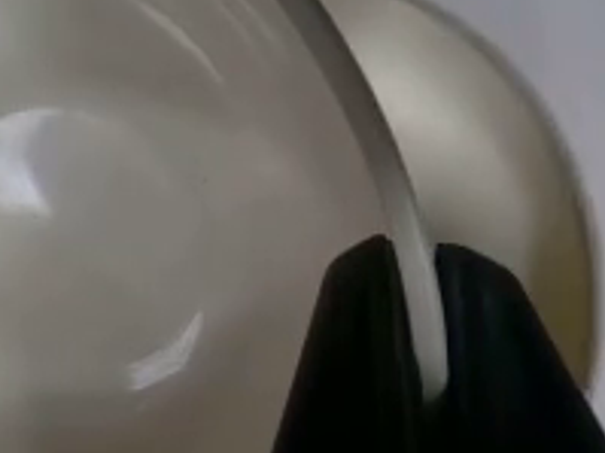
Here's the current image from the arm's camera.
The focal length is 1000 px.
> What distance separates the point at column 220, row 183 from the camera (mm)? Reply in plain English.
Along the camera's viewing axis, the point at column 220, row 183 is 165 millimeters out.
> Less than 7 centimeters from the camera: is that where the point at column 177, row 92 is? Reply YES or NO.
NO
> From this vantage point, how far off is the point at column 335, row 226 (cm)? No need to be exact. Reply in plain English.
The point at column 335, row 226 has a depth from the camera of 15 centimeters.
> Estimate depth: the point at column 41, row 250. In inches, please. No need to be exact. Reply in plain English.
The point at column 41, row 250 sits 7 inches from the camera.
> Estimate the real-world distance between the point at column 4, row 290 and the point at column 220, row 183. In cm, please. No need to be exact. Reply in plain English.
The real-world distance between the point at column 4, row 290 and the point at column 220, row 183 is approximately 5 centimeters.
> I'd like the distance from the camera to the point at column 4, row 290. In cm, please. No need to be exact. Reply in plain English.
The distance from the camera to the point at column 4, row 290 is 18 centimeters.
